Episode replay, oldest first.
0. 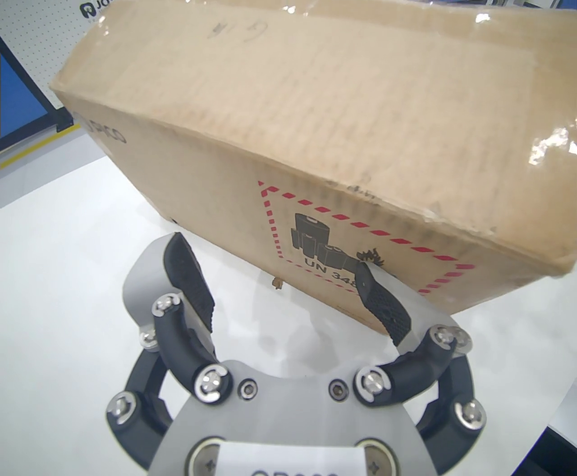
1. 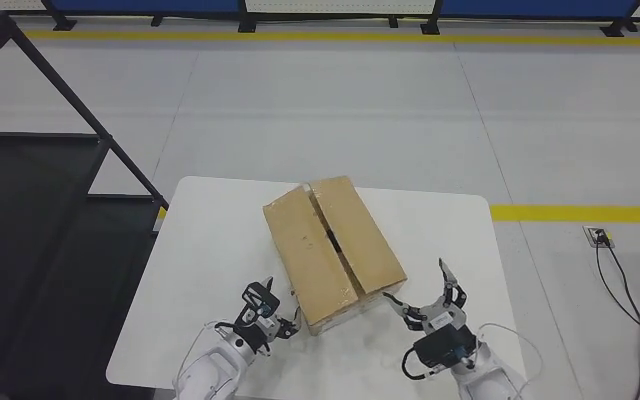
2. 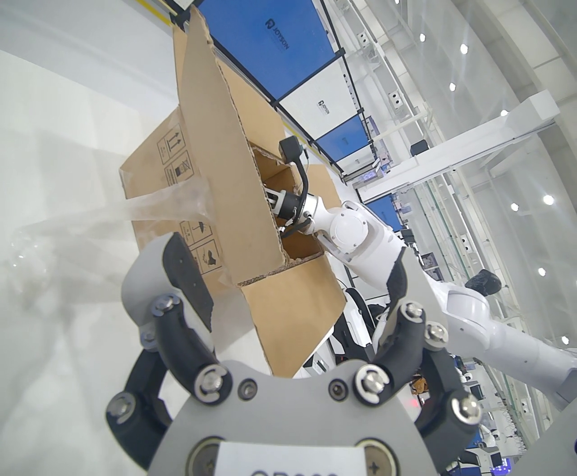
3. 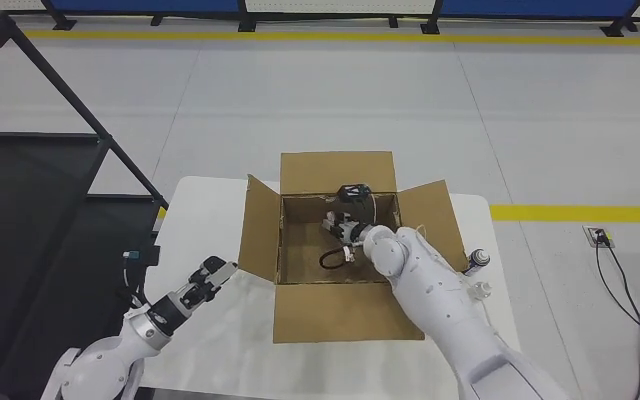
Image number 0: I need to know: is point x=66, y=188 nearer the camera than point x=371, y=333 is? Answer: No
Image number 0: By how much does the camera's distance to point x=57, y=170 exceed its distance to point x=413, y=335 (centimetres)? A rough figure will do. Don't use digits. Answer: One hundred six centimetres
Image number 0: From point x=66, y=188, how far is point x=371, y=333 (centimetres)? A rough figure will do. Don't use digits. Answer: Forty-eight centimetres
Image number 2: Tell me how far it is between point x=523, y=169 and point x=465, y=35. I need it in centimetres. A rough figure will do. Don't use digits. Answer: Three hundred twenty-eight centimetres
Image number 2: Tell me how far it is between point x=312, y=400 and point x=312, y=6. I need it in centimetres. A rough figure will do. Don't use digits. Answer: Two hundred ninety-three centimetres
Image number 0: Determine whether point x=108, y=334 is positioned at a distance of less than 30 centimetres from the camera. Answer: Yes
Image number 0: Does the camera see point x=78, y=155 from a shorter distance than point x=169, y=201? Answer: No
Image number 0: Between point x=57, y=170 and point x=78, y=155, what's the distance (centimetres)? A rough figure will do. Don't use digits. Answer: Sixteen centimetres
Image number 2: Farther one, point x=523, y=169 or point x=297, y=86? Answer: Point x=523, y=169
